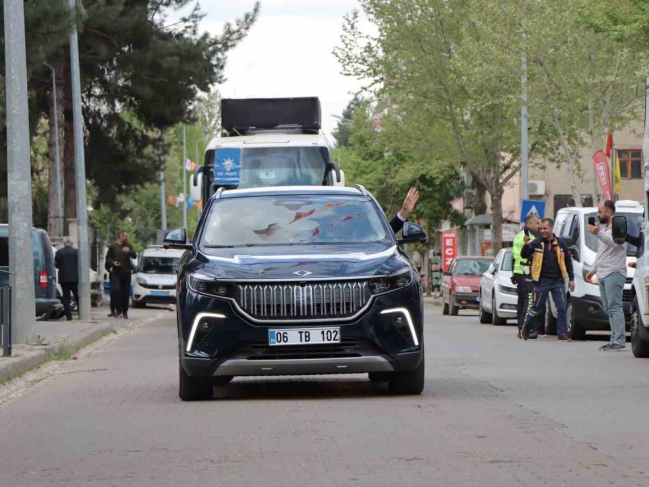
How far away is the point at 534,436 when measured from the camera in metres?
9.05

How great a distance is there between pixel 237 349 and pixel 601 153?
23.6 m

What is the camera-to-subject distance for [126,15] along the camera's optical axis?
40.2 metres

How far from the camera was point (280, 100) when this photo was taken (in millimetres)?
27252

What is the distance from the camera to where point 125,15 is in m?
40.2

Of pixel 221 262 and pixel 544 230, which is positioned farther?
pixel 544 230

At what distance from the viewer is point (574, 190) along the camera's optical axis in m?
40.5

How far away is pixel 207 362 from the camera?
37.4 feet

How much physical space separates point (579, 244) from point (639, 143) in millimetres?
43156

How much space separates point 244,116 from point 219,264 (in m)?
16.1

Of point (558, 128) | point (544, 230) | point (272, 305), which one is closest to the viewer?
point (272, 305)

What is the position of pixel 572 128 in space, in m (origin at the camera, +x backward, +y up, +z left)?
(-42.17, 3.33, -7.18)

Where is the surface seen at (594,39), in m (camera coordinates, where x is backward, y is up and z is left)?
(-39.64, 5.53, -7.32)

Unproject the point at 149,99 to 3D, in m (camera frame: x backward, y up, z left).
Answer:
(-42.83, 4.22, 5.14)

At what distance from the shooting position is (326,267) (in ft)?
37.6

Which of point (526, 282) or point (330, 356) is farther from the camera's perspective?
point (526, 282)

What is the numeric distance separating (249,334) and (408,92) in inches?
1611

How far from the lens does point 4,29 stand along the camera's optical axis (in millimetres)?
20902

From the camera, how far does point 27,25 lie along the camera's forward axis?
2251 centimetres

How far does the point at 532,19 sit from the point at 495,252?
1465 cm

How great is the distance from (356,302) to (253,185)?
14.4 metres

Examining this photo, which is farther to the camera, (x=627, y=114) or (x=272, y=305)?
(x=627, y=114)

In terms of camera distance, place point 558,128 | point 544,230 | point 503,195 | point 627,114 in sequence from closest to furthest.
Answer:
point 544,230, point 558,128, point 627,114, point 503,195
